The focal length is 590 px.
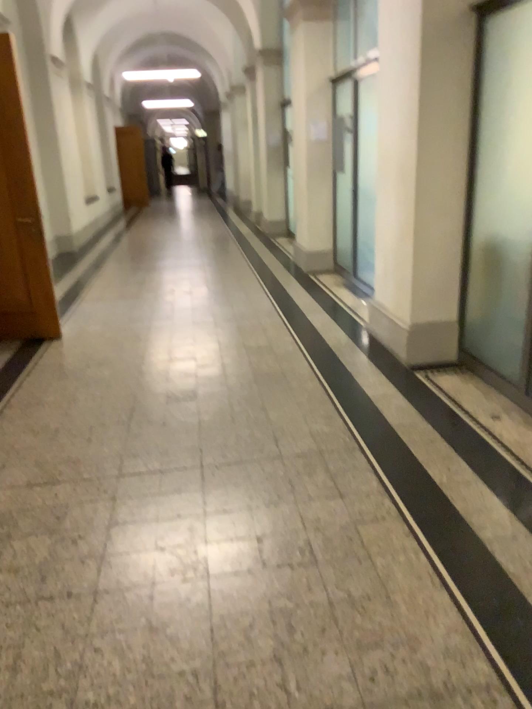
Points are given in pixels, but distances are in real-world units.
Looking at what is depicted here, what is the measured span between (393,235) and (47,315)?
9.51 ft

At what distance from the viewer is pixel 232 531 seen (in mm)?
2383

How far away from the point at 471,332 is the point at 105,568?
2.87m

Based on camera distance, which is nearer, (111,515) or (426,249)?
(111,515)

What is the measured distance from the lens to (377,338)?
4.64 m

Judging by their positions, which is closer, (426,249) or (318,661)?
(318,661)

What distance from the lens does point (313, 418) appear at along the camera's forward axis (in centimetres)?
336

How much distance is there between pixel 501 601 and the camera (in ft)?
6.43

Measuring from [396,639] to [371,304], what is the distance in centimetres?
337

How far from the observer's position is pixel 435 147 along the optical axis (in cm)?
365

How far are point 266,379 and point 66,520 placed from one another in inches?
69.3

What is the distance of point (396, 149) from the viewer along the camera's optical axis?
12.8 ft

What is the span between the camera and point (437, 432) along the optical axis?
10.2 ft

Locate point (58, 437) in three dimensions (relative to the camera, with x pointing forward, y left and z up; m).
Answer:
(3.27, 1.16, -0.48)

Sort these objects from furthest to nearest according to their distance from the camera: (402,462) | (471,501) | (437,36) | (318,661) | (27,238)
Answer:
1. (27,238)
2. (437,36)
3. (402,462)
4. (471,501)
5. (318,661)

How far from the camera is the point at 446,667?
5.67ft

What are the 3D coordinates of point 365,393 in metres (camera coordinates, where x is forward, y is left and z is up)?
(3.67, -0.62, -0.26)

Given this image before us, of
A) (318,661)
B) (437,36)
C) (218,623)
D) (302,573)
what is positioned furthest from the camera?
(437,36)

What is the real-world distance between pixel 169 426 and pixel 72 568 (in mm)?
1199

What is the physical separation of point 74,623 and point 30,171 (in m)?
3.85

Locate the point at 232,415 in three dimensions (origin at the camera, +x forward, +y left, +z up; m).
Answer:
(3.44, 0.20, -0.37)

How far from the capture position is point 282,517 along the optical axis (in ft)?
8.06
